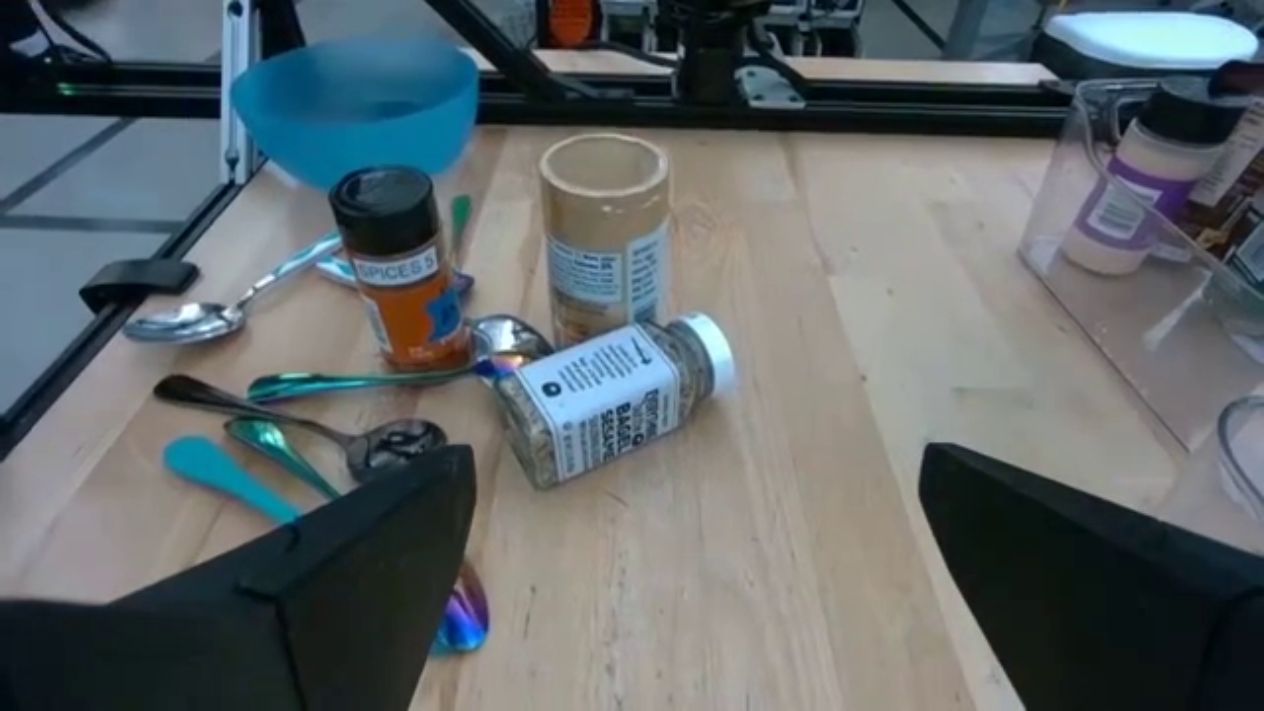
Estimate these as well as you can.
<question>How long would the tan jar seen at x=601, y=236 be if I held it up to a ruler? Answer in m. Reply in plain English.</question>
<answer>Around 0.090 meters long.</answer>
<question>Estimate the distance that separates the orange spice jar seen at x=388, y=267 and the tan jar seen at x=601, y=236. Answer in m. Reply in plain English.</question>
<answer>About 0.095 meters.</answer>
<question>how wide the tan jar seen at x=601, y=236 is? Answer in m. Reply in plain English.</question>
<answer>Looks like 0.056 meters.</answer>
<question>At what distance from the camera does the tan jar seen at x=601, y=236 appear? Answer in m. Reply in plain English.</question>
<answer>Its depth is about 0.275 meters.</answer>
